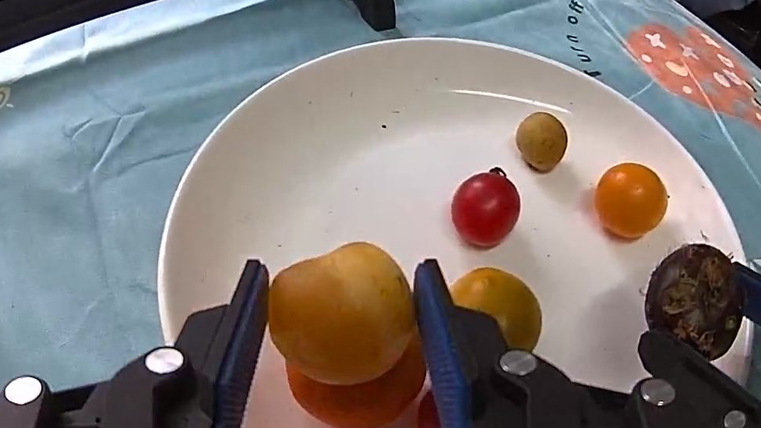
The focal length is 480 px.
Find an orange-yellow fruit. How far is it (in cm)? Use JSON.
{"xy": [340, 310], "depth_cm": 11.1}
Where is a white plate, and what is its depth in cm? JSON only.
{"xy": [362, 142], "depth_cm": 24.7}
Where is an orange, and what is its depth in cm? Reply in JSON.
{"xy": [631, 198], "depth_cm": 18.9}
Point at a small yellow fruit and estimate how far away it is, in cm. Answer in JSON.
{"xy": [540, 135], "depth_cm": 22.5}
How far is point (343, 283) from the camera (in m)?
0.113
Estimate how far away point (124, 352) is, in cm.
17.1
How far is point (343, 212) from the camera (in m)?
0.219
